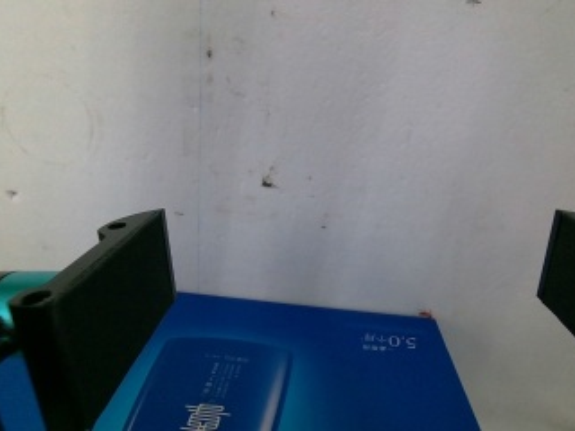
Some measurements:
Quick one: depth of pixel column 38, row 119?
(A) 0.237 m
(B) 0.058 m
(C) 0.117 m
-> A
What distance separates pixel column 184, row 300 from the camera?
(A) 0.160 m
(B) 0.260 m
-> B
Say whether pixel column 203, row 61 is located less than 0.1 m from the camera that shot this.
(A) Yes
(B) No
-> B
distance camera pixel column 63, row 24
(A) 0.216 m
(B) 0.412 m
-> A
